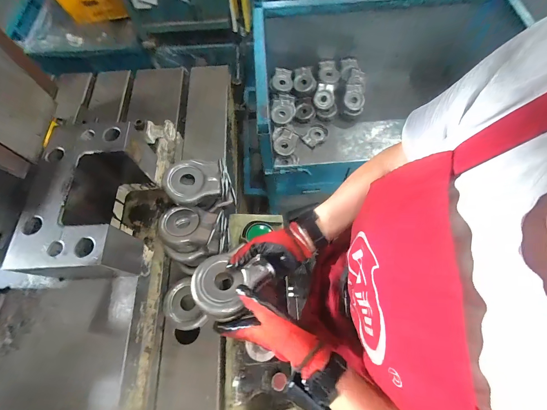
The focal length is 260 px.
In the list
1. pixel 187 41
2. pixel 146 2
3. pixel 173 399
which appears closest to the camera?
pixel 173 399

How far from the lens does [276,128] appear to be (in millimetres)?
1140

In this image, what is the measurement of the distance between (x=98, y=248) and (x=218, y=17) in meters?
1.53

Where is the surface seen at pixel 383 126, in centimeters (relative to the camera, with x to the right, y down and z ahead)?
(49.6, -35.6, 116.9)

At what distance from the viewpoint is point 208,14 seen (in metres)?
1.41

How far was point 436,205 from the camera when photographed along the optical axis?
0.21m

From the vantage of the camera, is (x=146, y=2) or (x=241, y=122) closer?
(x=241, y=122)

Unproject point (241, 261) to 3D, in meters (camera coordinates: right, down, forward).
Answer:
(-0.052, 0.093, 0.420)

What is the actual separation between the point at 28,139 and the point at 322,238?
1.251 feet

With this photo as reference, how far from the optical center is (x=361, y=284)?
28.6 cm

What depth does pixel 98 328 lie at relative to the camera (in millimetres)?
409

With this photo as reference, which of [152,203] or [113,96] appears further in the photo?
[113,96]

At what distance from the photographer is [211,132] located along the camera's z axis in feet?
3.36

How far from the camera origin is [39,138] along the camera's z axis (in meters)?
0.27

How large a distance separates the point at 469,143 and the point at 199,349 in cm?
53.4

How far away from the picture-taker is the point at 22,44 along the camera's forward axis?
1.43 metres

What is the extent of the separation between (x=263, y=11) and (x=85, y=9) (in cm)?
129.7

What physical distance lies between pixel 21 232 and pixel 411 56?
138.8 cm

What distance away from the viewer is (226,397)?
1.579 ft

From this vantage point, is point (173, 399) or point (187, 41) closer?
point (173, 399)

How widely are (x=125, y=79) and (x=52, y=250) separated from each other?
585 mm

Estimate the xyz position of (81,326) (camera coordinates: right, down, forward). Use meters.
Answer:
(-0.306, 0.193, 0.411)

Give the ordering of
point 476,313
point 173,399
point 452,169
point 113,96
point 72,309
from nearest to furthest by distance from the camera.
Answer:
point 476,313
point 452,169
point 72,309
point 173,399
point 113,96
